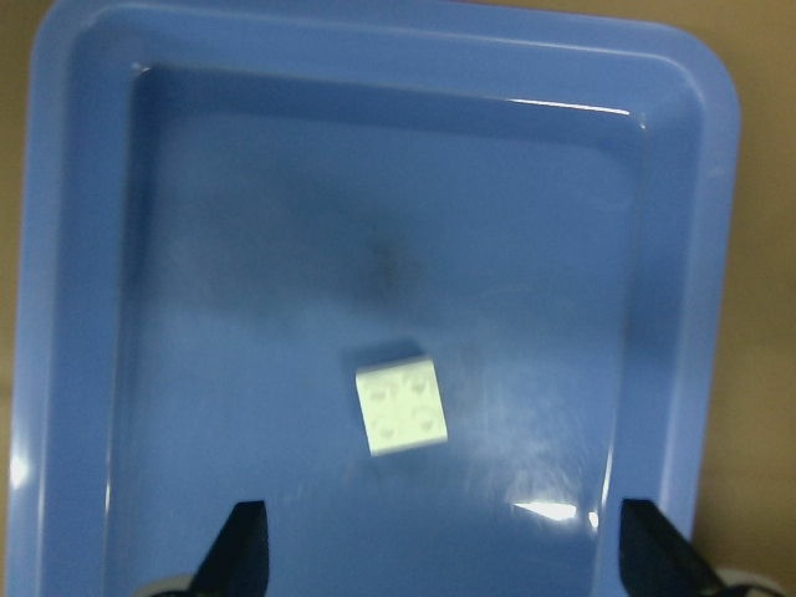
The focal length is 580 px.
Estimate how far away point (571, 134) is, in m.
0.24
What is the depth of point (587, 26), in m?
0.21
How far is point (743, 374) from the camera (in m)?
0.26
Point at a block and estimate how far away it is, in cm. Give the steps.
Pixel: (402, 404)
Endpoints: (393, 366), (410, 447)
Size in the image = √((410 - 393)² + (447 - 366)²) = 83 px
Actual size ≈ 3.3 cm
Distance = focal length × actual size / size in the image = 580 × 3.3 / 83 = 23.1 cm
